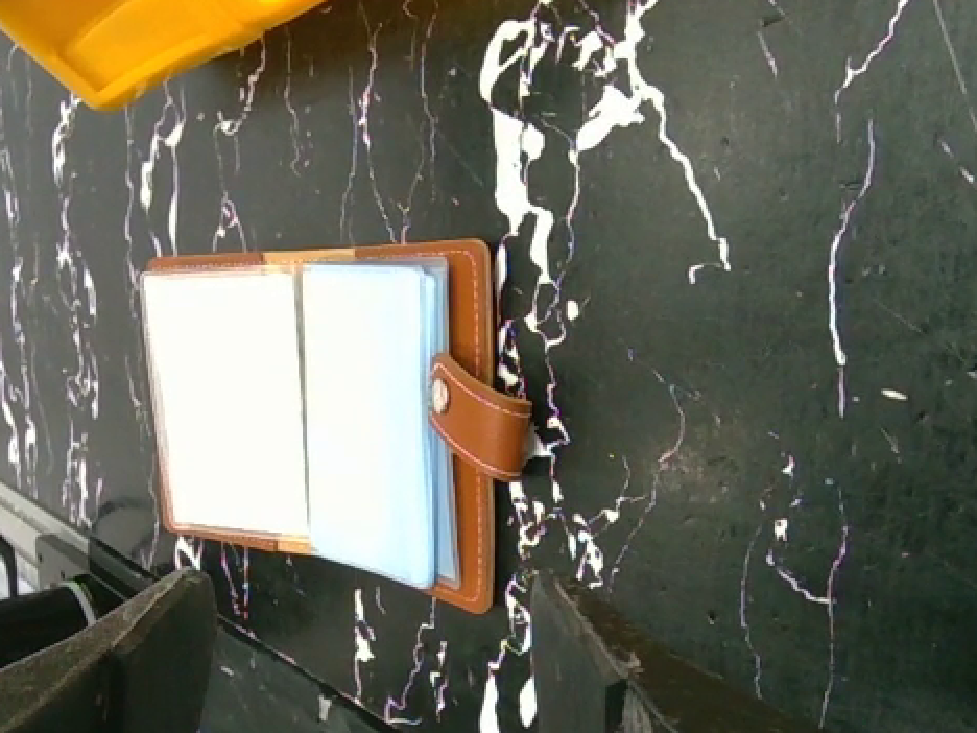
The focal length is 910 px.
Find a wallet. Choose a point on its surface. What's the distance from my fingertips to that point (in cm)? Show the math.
Where the fingertips would meet: pixel (364, 590), depth ~ 14.9 cm
Wallet: pixel (341, 433), depth ~ 28.6 cm
Forward = object depth - fingertip depth = 28.6 - 14.9 = 13.7 cm
Right of the fingertips ~ -1.5 cm
Down from the fingertips ~ -3.3 cm
Distance = sqrt(forward**2 + right**2 + down**2) = sqrt(13.7**2 + (-1.5)**2 + (-3.3)**2) = 14.2 cm
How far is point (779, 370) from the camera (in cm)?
18.5
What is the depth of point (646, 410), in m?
0.212
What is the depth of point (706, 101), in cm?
18.8
